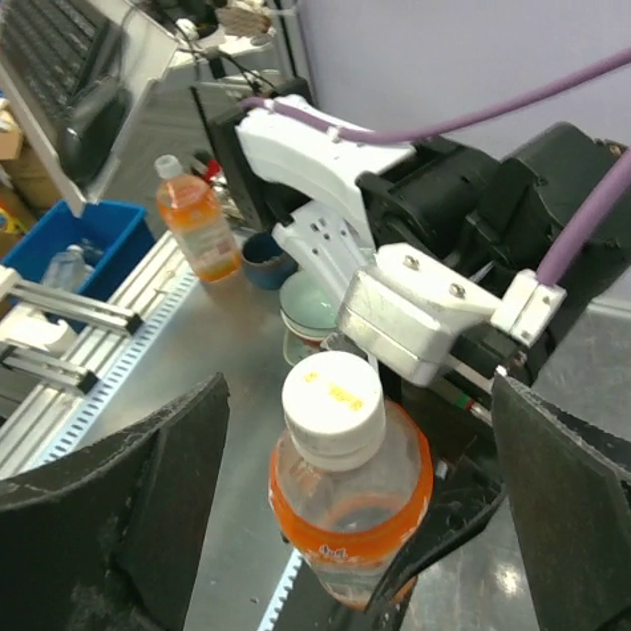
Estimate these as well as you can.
I want to know the distance between the gripper fingertips and the white cap at column 332, row 395. Approximately 0.8 centimetres
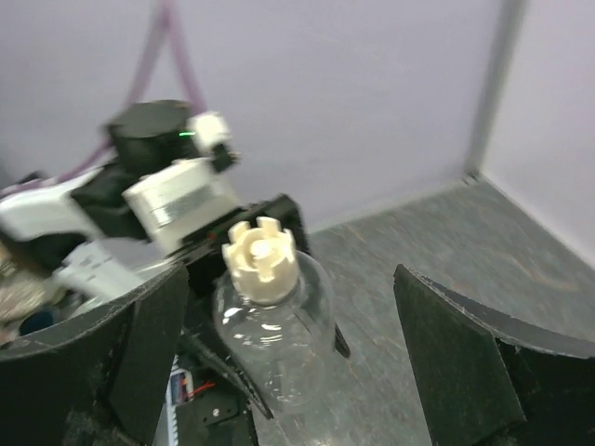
I want to know the distance between the gripper fingertips and the cream notched cap. Approximately 1.9 centimetres
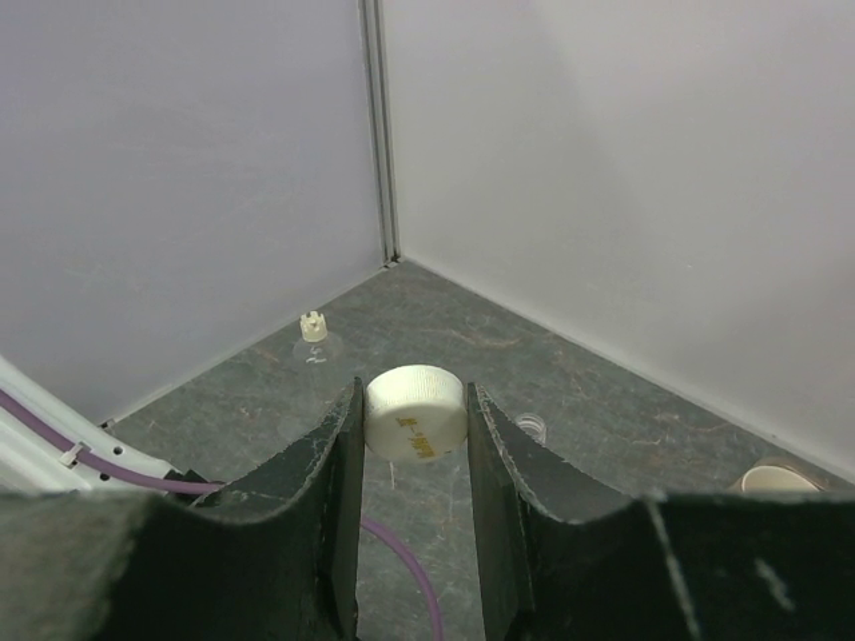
I want to know the distance between the gripper fingertips and the white cap at column 417, row 421. Approximately 1.5 centimetres
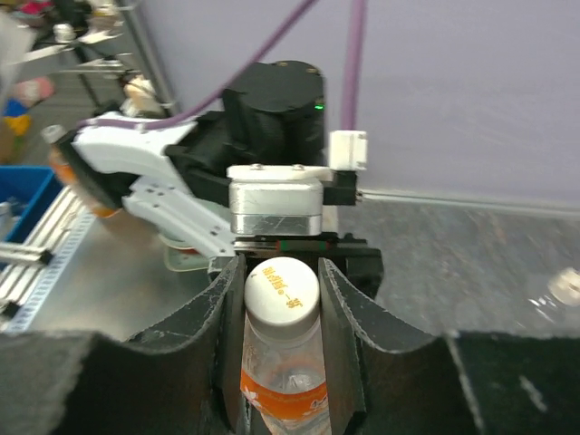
I want to know the distance between the gripper fingertips and the label at column 299, row 407. Approximately 6.8 centimetres
